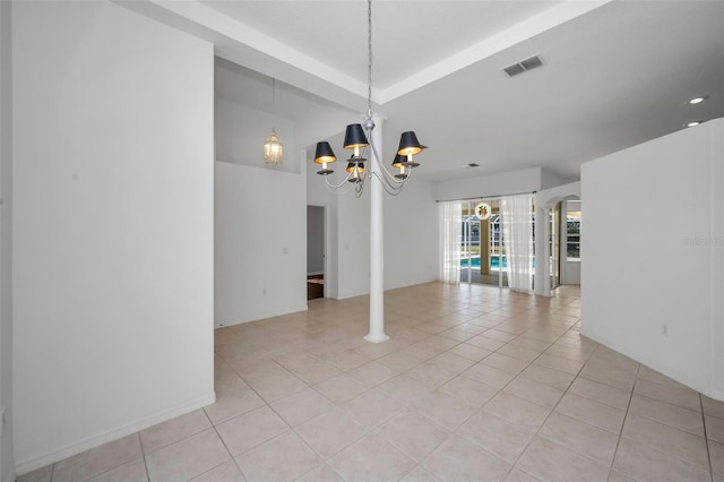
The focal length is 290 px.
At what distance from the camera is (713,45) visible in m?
2.62

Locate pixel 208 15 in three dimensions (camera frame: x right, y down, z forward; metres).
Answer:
(-1.24, -1.83, 2.34)

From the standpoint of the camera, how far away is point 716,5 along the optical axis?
214 centimetres

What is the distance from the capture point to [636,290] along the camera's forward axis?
10.9 ft

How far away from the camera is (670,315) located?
292 cm

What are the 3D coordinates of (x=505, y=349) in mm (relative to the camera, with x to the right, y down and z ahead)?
(1811, 1367, 3660)

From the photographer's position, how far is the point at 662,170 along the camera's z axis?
3.01 metres

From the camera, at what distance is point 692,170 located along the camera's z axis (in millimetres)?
2729

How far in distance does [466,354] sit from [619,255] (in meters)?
2.26

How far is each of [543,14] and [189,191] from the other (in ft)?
10.7

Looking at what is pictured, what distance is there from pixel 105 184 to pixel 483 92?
12.3 feet

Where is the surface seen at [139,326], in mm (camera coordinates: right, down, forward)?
(-1660, 638, 2160)

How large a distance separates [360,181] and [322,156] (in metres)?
0.41

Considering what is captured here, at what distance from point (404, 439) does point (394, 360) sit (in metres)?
1.32

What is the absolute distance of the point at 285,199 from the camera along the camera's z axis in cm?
522

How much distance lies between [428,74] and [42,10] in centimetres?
312

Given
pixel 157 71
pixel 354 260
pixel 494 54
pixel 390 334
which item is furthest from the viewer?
pixel 354 260

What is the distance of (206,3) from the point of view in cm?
231

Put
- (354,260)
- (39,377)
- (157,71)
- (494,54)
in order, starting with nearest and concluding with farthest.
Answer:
(39,377)
(157,71)
(494,54)
(354,260)

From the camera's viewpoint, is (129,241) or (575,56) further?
(575,56)

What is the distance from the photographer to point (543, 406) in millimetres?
2406

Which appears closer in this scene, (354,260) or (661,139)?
(661,139)
